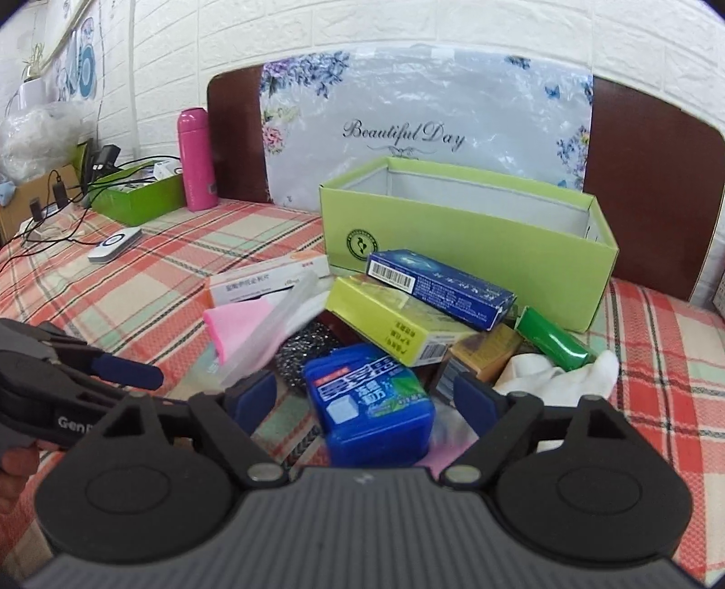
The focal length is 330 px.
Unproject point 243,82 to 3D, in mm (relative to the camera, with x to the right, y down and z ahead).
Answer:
(-208, -366, 475)

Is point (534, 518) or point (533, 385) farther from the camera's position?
point (533, 385)

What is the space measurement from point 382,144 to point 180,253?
308mm

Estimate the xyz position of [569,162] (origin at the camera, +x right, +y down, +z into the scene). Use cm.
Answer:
(24.3, -15.3, 32.0)

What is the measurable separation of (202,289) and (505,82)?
1.362ft

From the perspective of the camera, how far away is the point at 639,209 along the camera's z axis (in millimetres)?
295

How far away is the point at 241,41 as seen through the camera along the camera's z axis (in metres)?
0.45

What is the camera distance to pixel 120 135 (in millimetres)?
747

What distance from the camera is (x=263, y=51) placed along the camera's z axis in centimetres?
44.7

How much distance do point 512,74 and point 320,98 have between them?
26.7cm

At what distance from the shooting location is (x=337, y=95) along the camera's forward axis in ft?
1.35

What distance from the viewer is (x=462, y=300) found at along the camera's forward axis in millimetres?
226

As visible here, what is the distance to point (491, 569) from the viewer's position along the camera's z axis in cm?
3.2

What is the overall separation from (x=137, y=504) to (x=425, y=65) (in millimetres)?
455

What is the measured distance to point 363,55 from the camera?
0.37m

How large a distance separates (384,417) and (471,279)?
15.1cm

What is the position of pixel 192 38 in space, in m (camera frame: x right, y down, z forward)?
(-0.359, -0.536, 0.487)

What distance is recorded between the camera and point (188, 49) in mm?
504

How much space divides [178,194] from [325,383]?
0.58 m

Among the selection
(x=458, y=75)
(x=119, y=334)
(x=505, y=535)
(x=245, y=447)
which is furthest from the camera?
(x=458, y=75)

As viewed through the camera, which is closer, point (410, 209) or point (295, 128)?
point (410, 209)

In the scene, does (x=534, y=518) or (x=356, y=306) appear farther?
(x=356, y=306)

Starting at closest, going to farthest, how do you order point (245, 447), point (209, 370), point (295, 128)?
point (245, 447) → point (209, 370) → point (295, 128)
